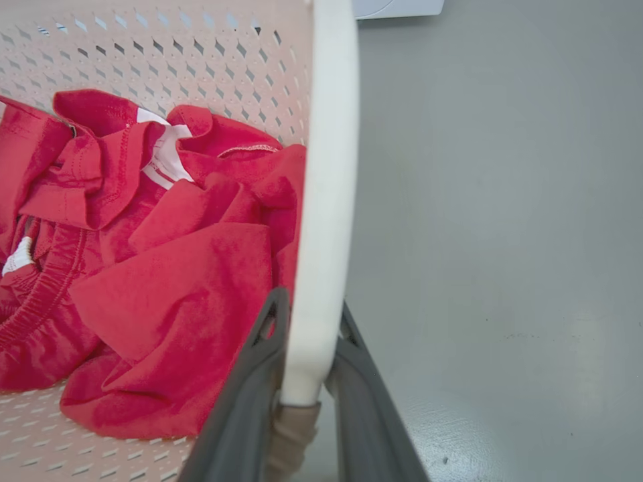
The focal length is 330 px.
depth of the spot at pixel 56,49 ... 16.2 centimeters
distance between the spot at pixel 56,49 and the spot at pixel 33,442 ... 19.6 centimeters
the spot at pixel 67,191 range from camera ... 16.3 centimeters
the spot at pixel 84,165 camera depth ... 16.4 centimeters
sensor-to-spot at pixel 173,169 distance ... 16.3 centimeters
